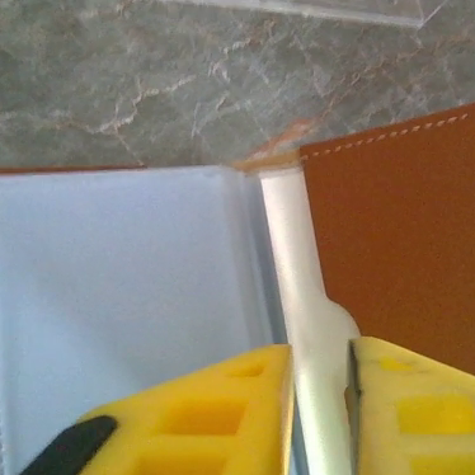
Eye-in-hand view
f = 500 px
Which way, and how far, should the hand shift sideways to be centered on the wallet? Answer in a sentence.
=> The sideways correction needed to align the end effector with the wallet is 0.050 metres left.
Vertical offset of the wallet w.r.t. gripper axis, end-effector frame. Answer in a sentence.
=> In the end effector's frame, the wallet's up/down displacement from the approach line is 0.007 metres up.
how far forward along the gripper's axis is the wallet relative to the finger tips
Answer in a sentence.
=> Counting only the direction the gripper points, the wallet is ahead of the jaw tips by 0.014 metres.
